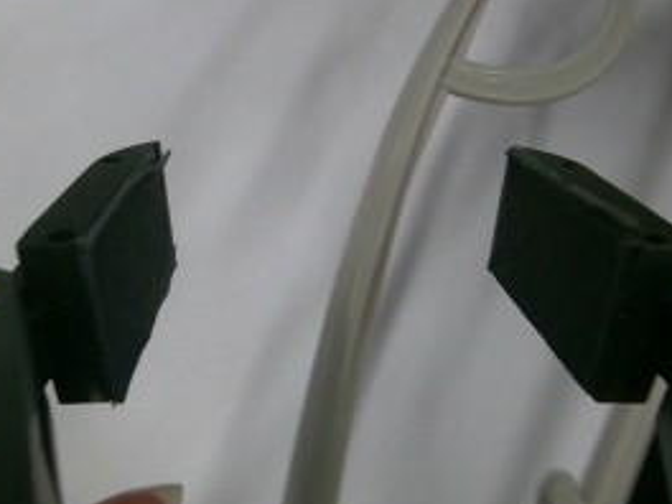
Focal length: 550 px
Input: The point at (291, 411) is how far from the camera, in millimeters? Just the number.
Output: 223
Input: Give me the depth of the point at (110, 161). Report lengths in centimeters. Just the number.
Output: 10.2
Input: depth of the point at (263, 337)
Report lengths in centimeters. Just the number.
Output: 22.9
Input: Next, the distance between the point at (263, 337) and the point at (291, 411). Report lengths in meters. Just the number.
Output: 0.032
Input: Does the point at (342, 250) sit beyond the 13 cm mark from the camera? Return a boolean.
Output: true
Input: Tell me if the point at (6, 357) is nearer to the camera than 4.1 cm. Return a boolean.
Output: false
